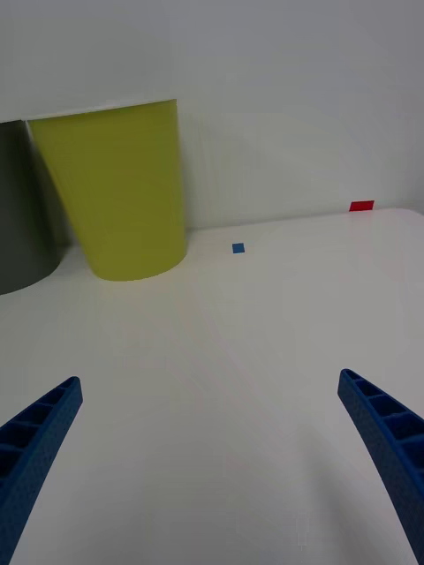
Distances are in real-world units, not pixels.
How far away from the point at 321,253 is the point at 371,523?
37.7 centimetres

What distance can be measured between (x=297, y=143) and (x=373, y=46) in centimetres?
17.3

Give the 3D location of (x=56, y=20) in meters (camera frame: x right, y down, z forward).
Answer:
(-0.219, -0.382, 0.496)

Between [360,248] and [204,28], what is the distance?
0.401 metres

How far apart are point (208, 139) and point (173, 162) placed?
0.484ft

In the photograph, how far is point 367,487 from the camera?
22.1 cm

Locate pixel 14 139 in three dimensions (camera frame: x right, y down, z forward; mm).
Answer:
(-255, -192, 452)

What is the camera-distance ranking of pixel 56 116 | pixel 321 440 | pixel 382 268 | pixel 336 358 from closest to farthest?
1. pixel 321 440
2. pixel 336 358
3. pixel 56 116
4. pixel 382 268

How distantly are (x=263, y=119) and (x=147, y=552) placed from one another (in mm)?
585

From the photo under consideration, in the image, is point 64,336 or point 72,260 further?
point 72,260

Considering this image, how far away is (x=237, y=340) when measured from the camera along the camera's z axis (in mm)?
366

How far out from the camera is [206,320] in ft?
1.328

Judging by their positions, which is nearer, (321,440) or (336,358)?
(321,440)

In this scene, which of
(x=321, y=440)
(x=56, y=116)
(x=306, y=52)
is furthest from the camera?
(x=306, y=52)

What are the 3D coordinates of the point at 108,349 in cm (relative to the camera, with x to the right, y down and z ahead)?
(-10.8, 7.0, 37.6)

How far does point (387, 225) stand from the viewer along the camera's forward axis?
0.587 m

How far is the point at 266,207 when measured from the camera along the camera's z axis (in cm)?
65.0

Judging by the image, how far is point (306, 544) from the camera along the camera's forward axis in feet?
0.650

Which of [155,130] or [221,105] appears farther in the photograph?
[221,105]

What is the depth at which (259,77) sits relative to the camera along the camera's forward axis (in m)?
0.542

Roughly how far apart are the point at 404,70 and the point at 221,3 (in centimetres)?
30.3

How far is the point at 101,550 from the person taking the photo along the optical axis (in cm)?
20.7

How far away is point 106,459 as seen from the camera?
26.0cm
